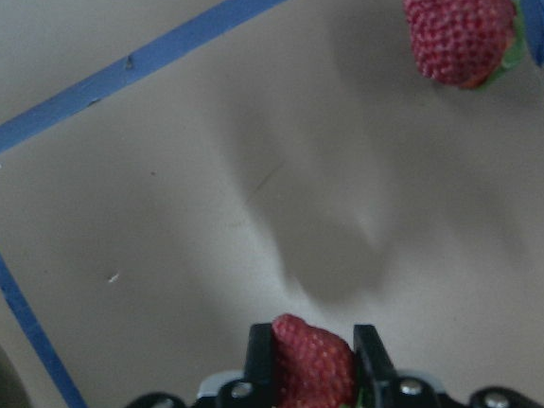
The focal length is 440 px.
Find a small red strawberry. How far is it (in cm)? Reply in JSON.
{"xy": [464, 24], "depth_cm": 12.6}
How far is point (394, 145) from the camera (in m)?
0.16
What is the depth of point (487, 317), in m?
0.17
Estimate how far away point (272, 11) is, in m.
0.16
